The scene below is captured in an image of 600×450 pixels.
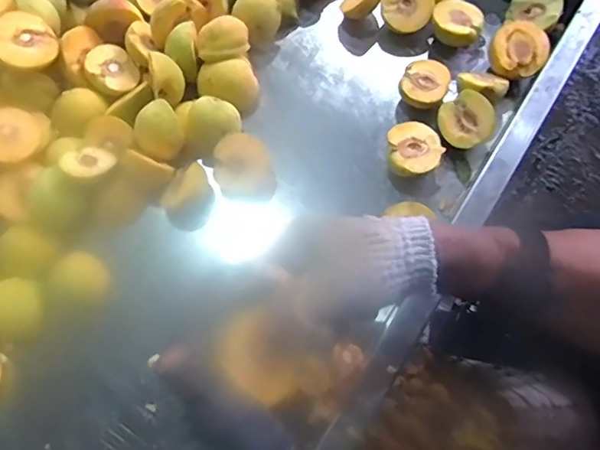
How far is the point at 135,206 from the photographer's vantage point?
513 millimetres

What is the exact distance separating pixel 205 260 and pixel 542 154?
0.77 m

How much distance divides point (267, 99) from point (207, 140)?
100mm

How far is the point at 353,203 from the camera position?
1.700 feet

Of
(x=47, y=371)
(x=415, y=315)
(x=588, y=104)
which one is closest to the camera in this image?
(x=415, y=315)

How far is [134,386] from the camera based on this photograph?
466 mm

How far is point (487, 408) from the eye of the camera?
0.79 m

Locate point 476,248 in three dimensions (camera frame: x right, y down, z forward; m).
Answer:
(0.117, 0.015, 0.324)

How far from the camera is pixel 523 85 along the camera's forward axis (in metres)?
0.56

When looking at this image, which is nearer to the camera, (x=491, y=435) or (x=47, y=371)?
(x=47, y=371)

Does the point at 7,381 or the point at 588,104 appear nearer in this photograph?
the point at 7,381

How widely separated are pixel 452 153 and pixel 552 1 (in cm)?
22.0

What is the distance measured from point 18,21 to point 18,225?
22.0 cm

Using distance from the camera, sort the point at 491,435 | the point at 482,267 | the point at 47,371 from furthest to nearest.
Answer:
the point at 491,435 > the point at 47,371 > the point at 482,267

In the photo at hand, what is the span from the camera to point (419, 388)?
801 millimetres

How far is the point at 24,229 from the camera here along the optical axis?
511mm

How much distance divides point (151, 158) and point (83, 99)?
10.8 cm

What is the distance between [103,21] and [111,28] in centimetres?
1.1

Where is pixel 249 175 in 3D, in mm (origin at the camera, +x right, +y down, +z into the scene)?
(-52, -51, 510)

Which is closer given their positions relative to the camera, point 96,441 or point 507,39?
point 96,441

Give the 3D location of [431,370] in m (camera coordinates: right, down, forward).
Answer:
(0.217, 0.241, 0.808)

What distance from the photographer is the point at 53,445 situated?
1.465 ft

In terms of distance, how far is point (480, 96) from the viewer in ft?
1.68
